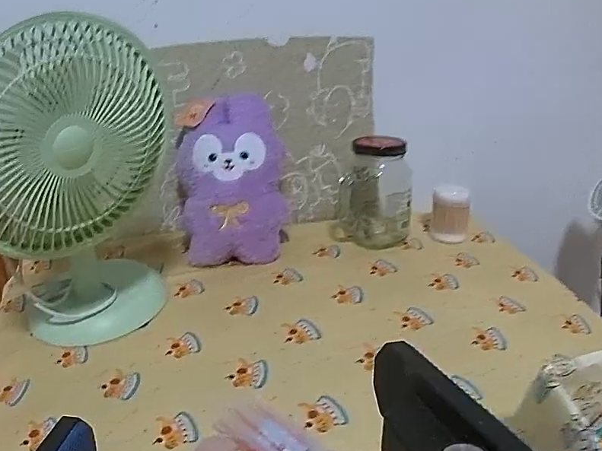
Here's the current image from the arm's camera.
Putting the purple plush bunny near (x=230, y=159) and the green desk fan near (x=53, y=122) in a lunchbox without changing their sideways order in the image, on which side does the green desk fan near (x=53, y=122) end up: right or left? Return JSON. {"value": "left"}
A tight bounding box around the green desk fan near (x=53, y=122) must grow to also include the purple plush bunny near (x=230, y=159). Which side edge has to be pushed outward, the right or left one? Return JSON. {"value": "right"}
